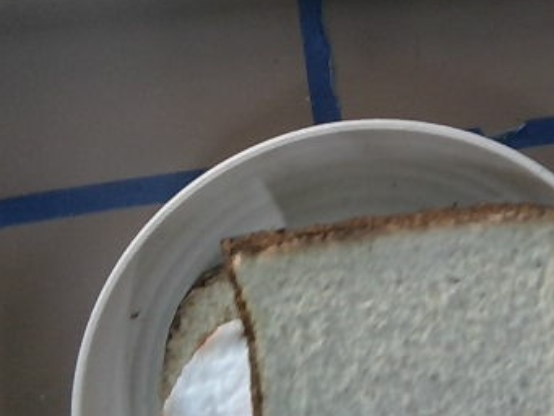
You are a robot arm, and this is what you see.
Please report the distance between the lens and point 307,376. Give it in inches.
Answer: It's about 9.1 inches away.
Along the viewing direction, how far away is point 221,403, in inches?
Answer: It's about 10.2 inches away.
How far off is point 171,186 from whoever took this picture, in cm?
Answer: That's 27.2 centimetres.
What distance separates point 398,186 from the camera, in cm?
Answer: Around 25.6 centimetres.
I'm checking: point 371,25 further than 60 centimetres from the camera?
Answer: no
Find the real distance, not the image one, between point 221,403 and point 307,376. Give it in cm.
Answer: Somewhere around 4.1 centimetres.
